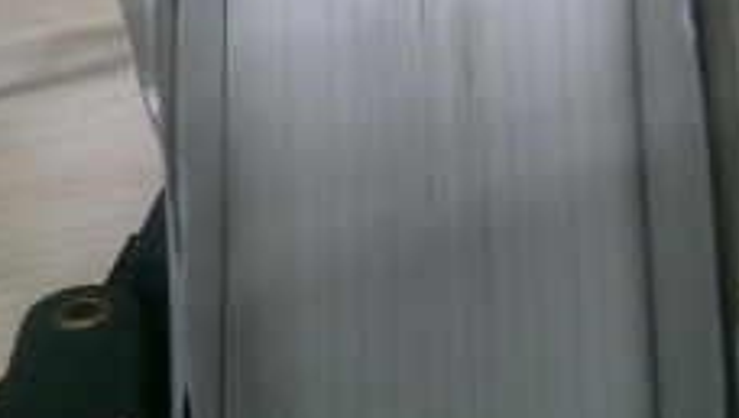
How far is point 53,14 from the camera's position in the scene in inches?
10.55

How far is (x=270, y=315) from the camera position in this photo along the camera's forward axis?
0.065 metres

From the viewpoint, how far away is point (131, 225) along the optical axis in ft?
0.890

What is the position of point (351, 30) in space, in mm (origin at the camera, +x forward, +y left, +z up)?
(65, 2, 17)

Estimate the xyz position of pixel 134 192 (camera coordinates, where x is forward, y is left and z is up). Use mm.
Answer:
(271, 93, 6)

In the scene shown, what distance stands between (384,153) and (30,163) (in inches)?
9.56

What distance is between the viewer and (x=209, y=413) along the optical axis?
6.6cm

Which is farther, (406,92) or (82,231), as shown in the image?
(82,231)

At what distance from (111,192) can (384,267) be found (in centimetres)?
23.0

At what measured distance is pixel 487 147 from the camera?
2.57 inches

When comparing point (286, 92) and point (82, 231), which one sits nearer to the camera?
point (286, 92)

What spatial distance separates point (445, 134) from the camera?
6.5cm

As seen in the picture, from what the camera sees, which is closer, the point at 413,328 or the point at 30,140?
the point at 413,328

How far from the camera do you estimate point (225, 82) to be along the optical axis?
6.5 centimetres

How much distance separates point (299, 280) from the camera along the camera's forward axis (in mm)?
65

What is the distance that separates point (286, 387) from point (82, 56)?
0.243 m

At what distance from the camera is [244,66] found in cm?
6.5

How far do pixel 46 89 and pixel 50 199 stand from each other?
0.145 feet

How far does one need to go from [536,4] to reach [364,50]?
1.7 centimetres

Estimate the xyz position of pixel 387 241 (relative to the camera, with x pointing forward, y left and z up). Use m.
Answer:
(0.065, -0.001, -0.003)

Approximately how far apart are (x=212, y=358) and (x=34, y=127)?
238mm
